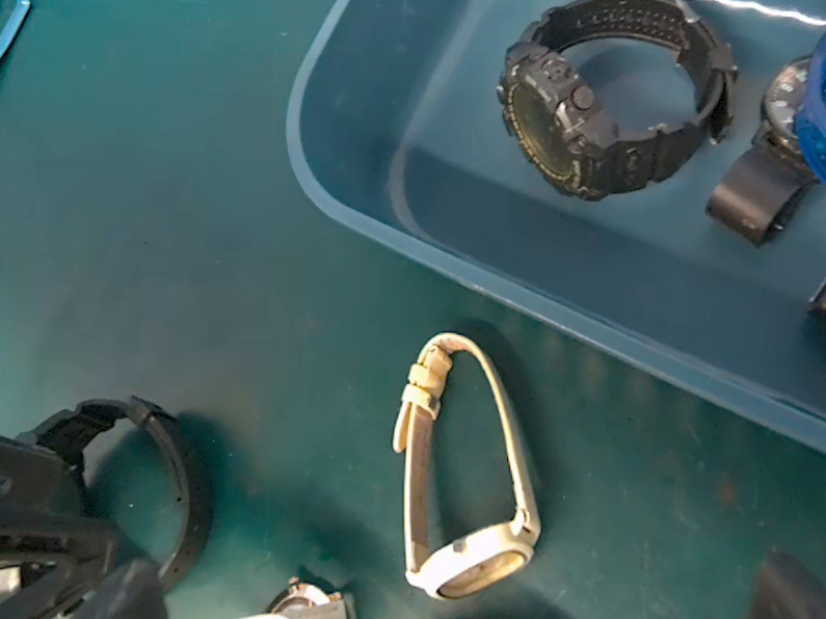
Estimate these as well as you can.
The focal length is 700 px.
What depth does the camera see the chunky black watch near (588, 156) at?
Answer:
Maybe 9.4 inches.
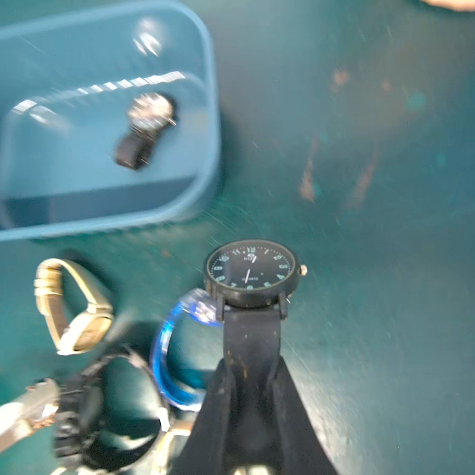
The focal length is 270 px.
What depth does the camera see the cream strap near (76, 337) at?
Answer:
Maybe 8.0 inches.
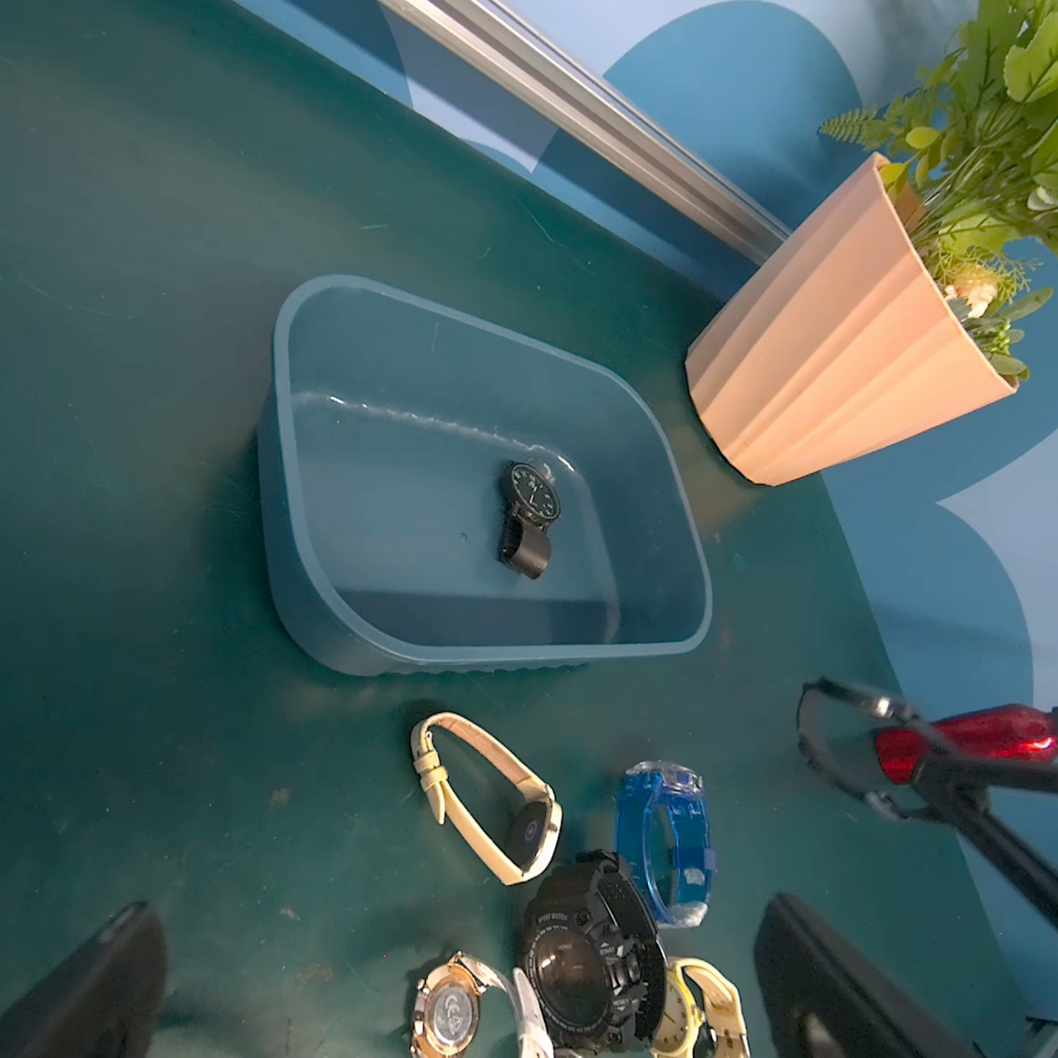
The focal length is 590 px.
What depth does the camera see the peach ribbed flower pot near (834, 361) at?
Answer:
Maybe 17.4 inches.
